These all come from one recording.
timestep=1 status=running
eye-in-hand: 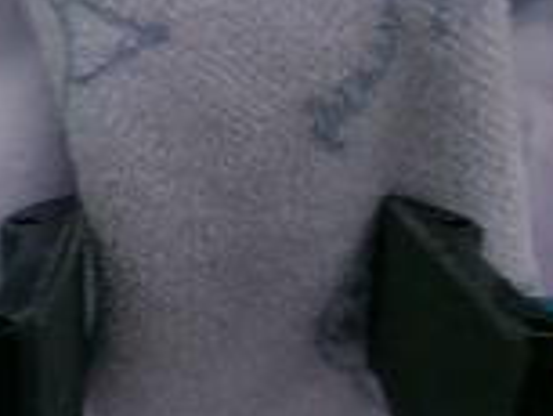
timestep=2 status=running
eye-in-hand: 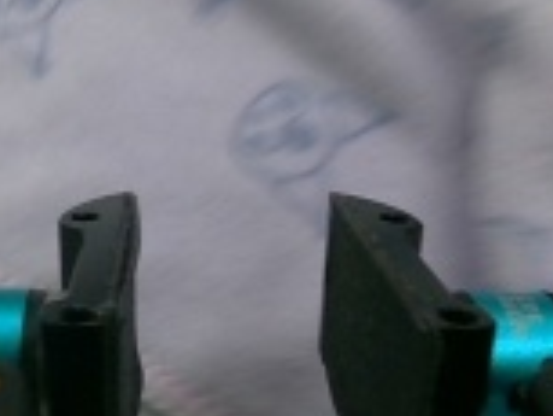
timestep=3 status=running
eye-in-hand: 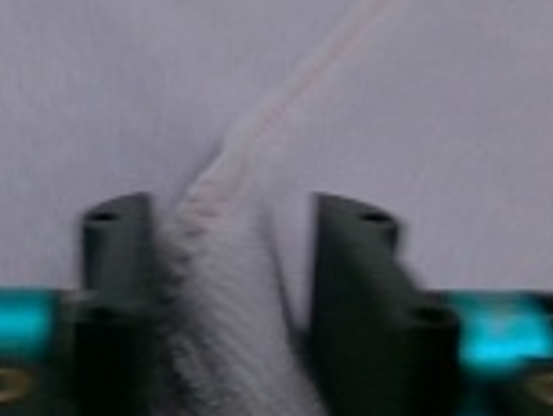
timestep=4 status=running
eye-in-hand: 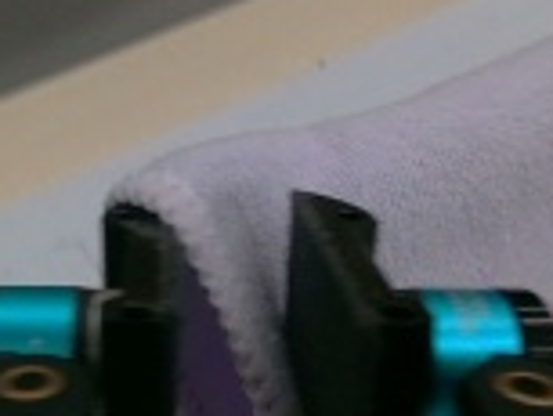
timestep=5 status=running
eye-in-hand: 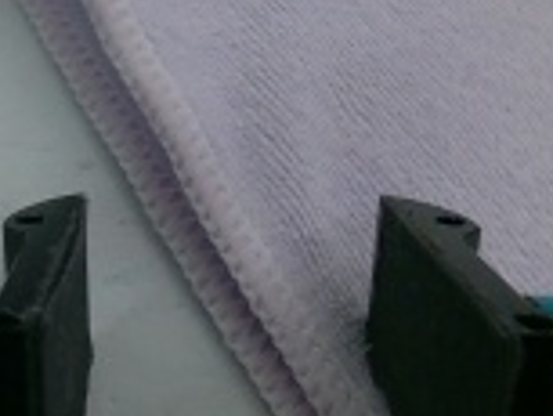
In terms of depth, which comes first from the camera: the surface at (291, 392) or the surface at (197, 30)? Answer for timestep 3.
the surface at (291, 392)

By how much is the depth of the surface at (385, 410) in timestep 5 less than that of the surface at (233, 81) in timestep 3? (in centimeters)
4.5 centimetres

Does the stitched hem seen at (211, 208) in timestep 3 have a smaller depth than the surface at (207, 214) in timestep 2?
yes

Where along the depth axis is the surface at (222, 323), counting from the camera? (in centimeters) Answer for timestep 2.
12.4 centimetres

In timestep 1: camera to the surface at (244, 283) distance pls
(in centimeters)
10.9 centimetres

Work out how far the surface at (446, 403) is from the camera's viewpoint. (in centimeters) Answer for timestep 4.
8.1 centimetres

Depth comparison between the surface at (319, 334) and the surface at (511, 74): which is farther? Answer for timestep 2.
the surface at (511, 74)

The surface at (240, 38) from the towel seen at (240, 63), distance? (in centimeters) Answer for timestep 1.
0.3 centimetres

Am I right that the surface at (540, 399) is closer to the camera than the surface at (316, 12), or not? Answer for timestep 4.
yes

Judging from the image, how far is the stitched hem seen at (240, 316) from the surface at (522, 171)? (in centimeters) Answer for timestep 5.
4.6 centimetres

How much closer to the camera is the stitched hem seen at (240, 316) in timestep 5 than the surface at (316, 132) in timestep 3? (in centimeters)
2.6 centimetres

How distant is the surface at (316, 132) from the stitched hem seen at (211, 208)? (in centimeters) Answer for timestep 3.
3.2 centimetres

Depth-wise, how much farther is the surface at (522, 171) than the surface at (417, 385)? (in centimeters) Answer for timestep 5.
3.3 centimetres

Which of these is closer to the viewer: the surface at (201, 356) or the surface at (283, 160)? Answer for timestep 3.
the surface at (201, 356)

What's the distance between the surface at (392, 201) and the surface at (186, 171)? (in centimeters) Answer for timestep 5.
2.8 centimetres

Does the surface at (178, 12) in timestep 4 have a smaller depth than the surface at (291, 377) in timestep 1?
no

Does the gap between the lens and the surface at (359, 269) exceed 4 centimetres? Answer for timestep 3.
yes

